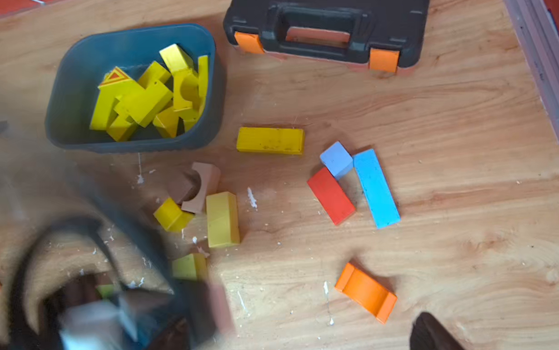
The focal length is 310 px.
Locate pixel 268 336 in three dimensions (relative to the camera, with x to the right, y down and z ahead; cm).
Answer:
(-1.1, 17.4, 36.7)

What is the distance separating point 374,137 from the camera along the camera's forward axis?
38.7cm

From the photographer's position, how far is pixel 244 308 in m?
0.38

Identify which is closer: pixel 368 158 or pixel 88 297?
pixel 88 297

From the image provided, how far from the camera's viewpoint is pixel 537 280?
1.004 ft

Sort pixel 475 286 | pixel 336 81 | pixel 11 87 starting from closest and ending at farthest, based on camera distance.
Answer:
pixel 475 286
pixel 336 81
pixel 11 87

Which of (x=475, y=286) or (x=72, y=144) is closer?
(x=475, y=286)

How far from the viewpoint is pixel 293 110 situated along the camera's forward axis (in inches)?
16.83

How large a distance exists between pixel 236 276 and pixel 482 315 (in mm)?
281

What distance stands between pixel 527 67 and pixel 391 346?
356 mm

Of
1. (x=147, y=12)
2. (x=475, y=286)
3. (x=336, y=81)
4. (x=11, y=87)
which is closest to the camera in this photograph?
(x=475, y=286)

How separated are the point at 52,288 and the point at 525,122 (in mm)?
474

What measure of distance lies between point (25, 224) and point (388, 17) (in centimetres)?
59.2

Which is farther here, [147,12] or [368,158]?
[147,12]

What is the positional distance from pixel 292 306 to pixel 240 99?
27.3cm

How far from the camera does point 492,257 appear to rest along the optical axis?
0.32m

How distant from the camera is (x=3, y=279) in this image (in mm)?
487

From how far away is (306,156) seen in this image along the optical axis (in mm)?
407

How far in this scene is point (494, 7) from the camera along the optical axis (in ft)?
1.26

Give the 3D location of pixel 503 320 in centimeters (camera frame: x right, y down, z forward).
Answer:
(23.4, 14.1, 30.7)

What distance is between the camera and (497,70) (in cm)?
36.4

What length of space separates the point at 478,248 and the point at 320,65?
0.30 m

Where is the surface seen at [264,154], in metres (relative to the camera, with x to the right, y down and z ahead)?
(-0.019, -0.028, 0.424)
